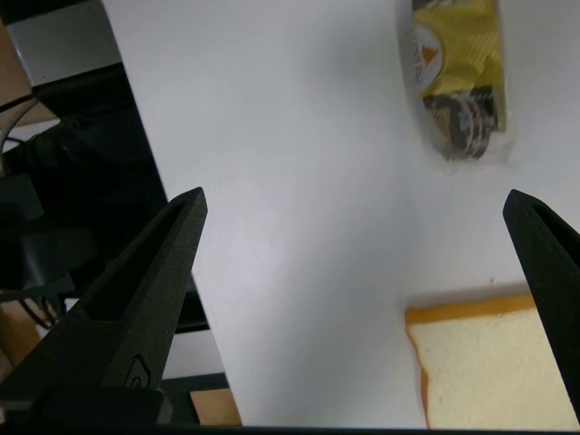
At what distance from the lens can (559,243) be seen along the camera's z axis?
0.09 m

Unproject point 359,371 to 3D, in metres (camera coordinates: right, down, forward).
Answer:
(0.050, 0.111, 0.276)

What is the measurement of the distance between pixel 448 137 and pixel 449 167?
0.130 feet

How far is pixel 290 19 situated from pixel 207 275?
0.17 metres

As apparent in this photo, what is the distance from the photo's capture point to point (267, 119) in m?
0.24

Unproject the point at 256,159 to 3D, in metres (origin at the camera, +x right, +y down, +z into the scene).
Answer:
(-0.020, -0.036, 0.248)

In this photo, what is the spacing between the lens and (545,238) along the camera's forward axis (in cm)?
8.9

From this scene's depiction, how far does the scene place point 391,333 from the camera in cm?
26.4

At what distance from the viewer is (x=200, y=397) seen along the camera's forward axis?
446 millimetres

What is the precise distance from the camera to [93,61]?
13.84 inches

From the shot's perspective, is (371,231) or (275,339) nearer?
(371,231)

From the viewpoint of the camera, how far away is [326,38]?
0.725ft

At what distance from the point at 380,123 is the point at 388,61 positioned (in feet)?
0.11

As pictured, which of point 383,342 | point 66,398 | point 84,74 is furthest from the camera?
point 84,74

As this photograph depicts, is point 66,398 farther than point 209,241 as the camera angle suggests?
No

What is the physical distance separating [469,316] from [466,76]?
0.14 metres

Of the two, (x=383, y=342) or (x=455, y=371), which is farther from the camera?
(x=383, y=342)

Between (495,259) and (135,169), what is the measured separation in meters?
0.32

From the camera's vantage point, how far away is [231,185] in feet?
0.84

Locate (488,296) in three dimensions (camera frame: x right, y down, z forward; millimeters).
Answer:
(129, 52, 245)

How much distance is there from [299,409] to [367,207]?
0.539 feet

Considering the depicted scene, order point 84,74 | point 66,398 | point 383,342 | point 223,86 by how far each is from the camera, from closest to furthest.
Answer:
point 66,398 < point 223,86 < point 383,342 < point 84,74

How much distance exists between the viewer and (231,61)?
0.23 meters
